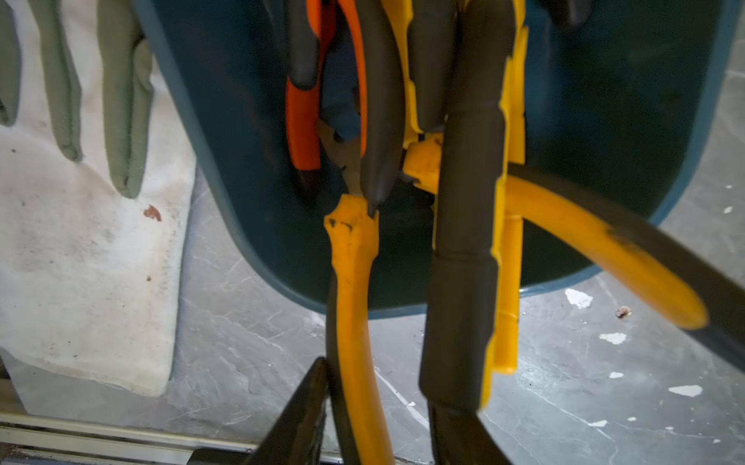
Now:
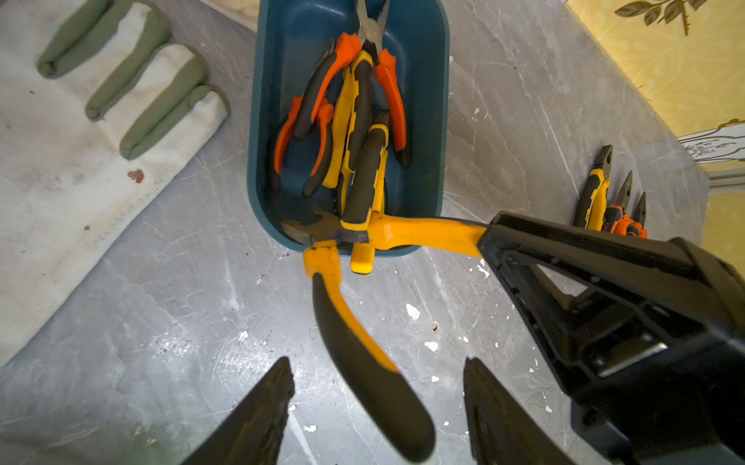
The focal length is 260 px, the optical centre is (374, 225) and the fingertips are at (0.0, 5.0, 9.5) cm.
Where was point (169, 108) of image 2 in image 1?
[126, 108]
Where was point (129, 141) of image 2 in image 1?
[117, 177]
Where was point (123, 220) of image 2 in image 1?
[170, 266]
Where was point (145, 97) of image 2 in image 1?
[95, 104]
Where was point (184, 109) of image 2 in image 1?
[143, 100]
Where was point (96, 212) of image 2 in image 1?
[147, 261]
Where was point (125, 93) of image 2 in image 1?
[79, 108]
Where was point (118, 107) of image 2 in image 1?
[85, 132]
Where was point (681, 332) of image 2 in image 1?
out of view
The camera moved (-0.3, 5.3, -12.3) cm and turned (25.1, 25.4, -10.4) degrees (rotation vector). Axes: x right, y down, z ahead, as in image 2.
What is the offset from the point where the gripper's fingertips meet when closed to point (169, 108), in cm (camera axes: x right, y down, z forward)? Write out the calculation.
Match in image 1: (126, 108)
Lens distortion: small
With the camera's turn undone = (126, 108) rotated by (-25.1, -25.4, 10.4) degrees = (-127, 113)
Shift in x = -127 - 169 = -296 px
Pixels from centre = -127 - 374 = -501 px
Depth = (focal length * move right - pixels from centre * move ahead) / shift = (260 * (-0.3) - (-501) * (-12.3)) / (-296) = (-78 - 6162.3) / (-296) = -6240.3 / (-296) = 21.1 cm
Right of the camera ~ -16.7 cm
Down from the camera ~ -8.9 cm
Offset = (right, down, depth) - fingertips = (-16.7, -8.9, 21.1) - (0.0, 5.0, 9.5) = (-16.7, -13.9, 11.6) cm
Between the fingers? no
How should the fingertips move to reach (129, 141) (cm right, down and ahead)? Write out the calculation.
Match in image 1: (117, 177)
Lens distortion: small
With the camera's turn undone = (117, 177) rotated by (-25.1, -25.4, 10.4) degrees = (-278, 198)
Shift in x = -278 - 129 = -407 px
Pixels from centre = -278 - 374 = -652 px
Depth = (focal length * move right - pixels from centre * move ahead) / shift = (260 * (-0.3) - (-652) * (-12.3)) / (-407) = (-78 - 8019.6) / (-407) = -8097.6 / (-407) = 19.9 cm
Right of the camera ~ -18.8 cm
Down from the camera ~ -6.0 cm
Offset = (right, down, depth) - fingertips = (-18.8, -6.0, 19.9) - (0.0, 5.0, 9.5) = (-18.8, -11.0, 10.4) cm
Between the fingers? no
